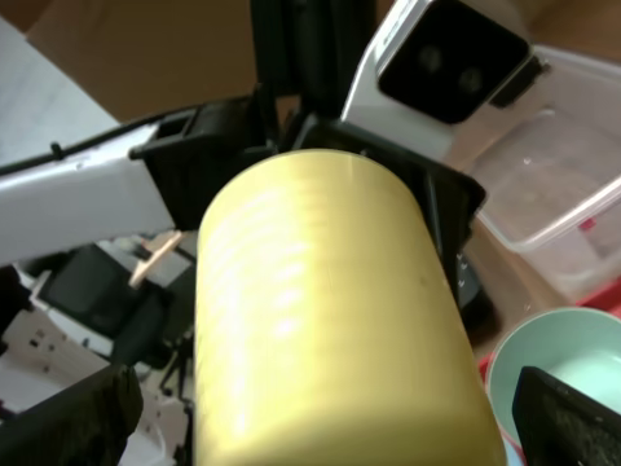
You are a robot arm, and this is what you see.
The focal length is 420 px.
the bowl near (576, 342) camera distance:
14in
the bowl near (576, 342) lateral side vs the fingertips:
right
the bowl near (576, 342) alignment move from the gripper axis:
8in right, 6in down
